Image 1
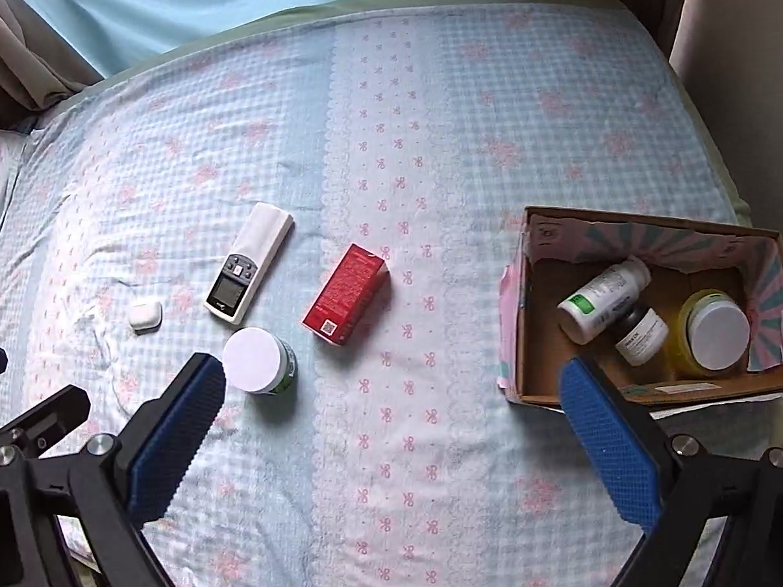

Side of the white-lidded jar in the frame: left.
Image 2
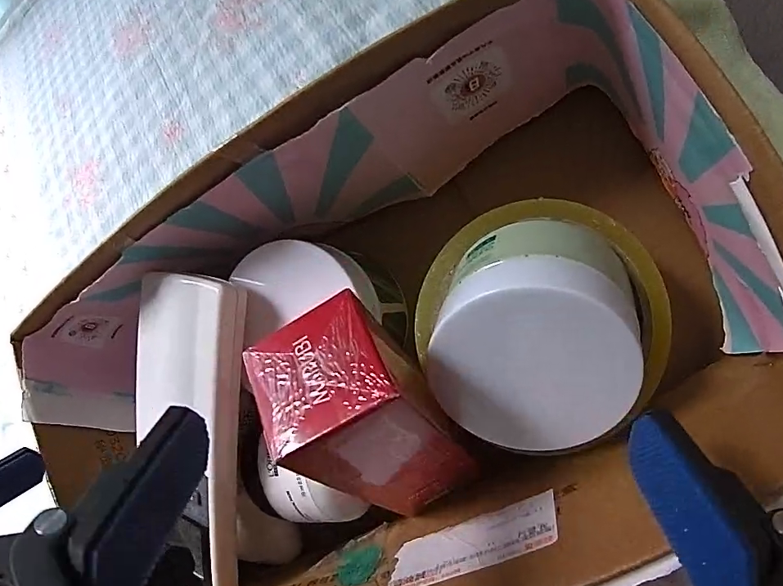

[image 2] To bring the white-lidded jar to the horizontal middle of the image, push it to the left.
